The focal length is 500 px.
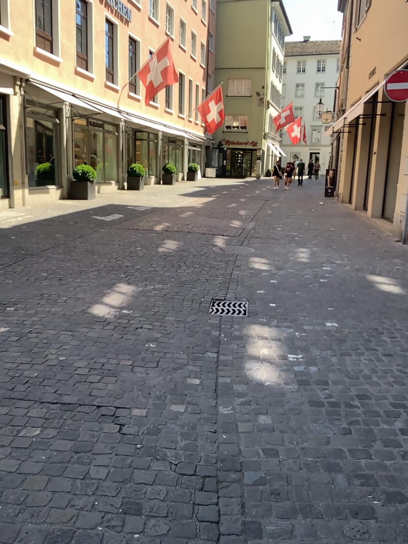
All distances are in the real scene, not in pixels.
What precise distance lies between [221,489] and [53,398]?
47.8 inches

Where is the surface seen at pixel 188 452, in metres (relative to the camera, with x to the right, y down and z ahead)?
(-0.08, 0.87, 2.42)

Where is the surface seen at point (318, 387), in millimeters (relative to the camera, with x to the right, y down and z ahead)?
(730, 733, 3168)

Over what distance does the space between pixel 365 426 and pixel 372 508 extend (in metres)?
0.67

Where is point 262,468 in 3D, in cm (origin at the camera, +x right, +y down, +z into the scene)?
(27, 91, 231)

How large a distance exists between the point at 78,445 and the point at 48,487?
326 millimetres

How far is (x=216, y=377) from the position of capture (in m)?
3.30

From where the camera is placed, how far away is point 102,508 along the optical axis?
6.57ft

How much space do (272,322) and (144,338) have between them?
4.01ft

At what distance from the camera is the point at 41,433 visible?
8.28ft

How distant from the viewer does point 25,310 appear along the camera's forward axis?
449cm

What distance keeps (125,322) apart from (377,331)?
2.17 metres

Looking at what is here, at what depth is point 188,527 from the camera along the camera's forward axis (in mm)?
1922

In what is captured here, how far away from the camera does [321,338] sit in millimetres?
4094

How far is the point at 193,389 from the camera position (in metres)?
3.11

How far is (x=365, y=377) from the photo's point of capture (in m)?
3.30

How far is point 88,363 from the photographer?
3.44m

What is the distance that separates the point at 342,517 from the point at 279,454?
1.56ft
